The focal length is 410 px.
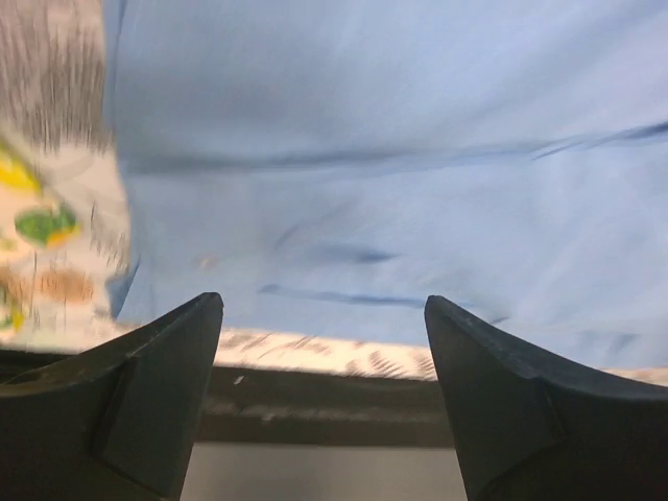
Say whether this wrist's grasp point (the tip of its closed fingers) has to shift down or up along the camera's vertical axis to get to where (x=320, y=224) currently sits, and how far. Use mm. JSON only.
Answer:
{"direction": "up", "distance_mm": 33}

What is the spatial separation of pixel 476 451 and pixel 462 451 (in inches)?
0.43

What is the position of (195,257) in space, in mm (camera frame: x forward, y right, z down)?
(225, -72, 2)

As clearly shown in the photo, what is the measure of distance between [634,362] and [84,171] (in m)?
0.435

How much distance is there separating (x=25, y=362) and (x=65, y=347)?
0.109ft

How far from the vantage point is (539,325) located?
0.972ft

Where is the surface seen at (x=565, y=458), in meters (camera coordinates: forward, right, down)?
(0.064, 0.038, 0.032)

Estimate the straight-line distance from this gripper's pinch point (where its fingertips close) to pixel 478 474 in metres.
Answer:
0.073

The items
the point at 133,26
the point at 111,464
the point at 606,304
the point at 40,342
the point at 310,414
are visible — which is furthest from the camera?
the point at 310,414

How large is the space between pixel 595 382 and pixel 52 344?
0.295m

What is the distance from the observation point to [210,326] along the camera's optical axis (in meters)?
0.140

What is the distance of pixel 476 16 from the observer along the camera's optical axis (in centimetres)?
15.8

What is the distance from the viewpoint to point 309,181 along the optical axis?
193 millimetres

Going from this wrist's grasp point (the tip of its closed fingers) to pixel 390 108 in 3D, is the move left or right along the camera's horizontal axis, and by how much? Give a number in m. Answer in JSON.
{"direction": "right", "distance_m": 0.029}

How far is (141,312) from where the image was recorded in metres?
0.249

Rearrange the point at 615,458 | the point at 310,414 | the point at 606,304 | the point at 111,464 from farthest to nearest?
1. the point at 310,414
2. the point at 606,304
3. the point at 111,464
4. the point at 615,458

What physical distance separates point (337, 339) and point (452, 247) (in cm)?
10.3

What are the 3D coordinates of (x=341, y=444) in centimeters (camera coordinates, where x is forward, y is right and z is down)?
(39.6, 1.6, 18.5)

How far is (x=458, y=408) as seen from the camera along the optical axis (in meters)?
0.114

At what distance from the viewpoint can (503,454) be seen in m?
0.086

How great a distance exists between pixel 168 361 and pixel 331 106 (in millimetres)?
120

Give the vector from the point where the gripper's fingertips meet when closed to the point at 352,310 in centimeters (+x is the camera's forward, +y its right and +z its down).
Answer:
(12.0, 1.9, 1.9)

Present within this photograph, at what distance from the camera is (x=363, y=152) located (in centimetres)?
18.6

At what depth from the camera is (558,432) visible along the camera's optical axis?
6.6 centimetres

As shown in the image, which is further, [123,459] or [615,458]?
[123,459]

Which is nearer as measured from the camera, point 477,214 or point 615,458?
point 615,458
